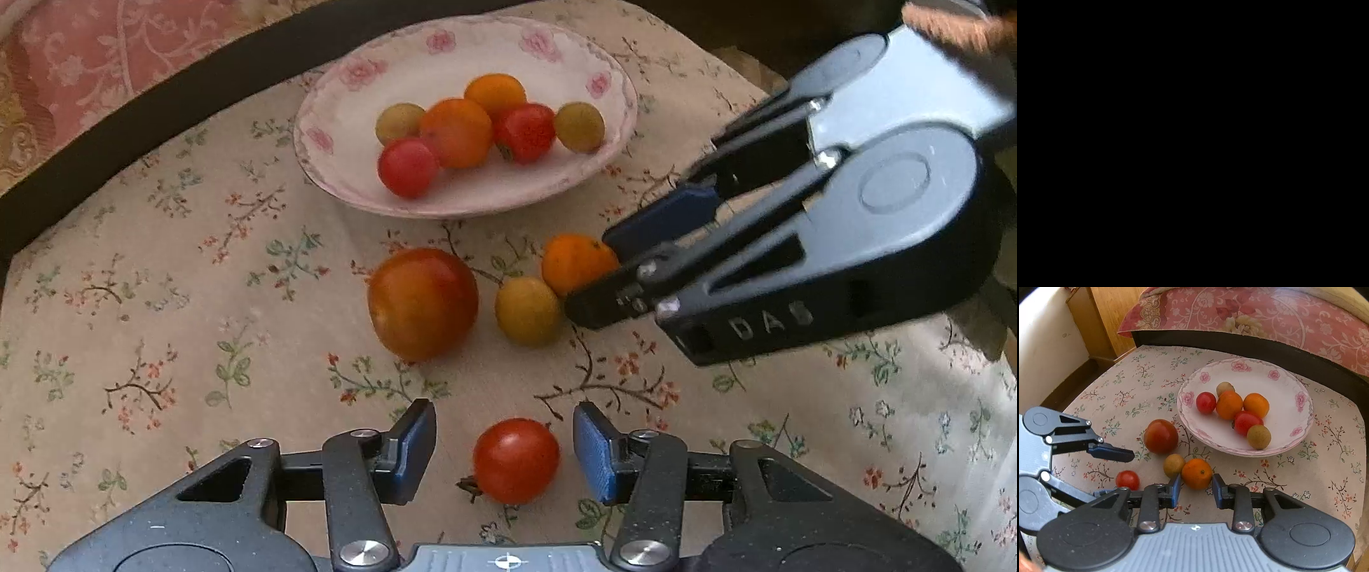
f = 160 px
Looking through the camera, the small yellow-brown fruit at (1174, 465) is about 17.4 centimetres away.
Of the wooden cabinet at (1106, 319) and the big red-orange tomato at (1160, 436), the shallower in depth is the big red-orange tomato.
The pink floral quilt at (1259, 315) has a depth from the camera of 21.8 centimetres.
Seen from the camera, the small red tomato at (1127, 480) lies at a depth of 16.4 centimetres.
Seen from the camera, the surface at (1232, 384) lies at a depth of 24.7 centimetres.
